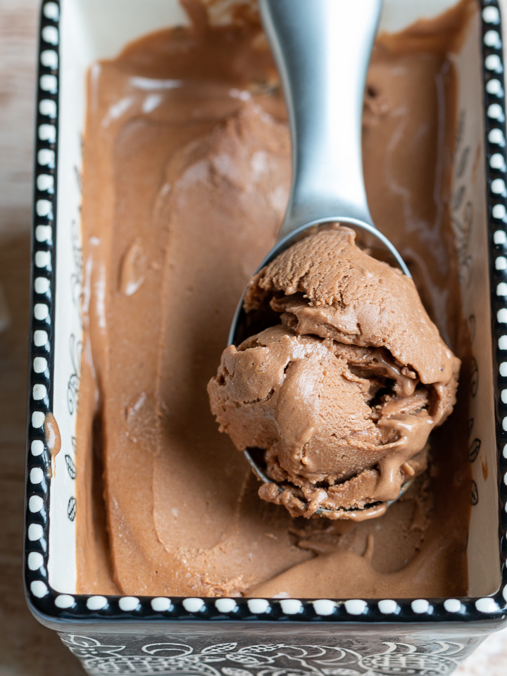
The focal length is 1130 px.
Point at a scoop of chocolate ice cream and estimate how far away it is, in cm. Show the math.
Pixel: (336, 379)
Opposite edges: (336, 227), (336, 516)
Size in pixels = 516 - 227 = 289 px
Real size ≈ 6.8 cm
Distance = focal length × real size / size in pixels = 1130 × 6.8 / 289 = 26.6 cm
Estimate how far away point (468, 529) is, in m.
0.271
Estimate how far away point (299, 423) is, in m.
0.258
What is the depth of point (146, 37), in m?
0.317
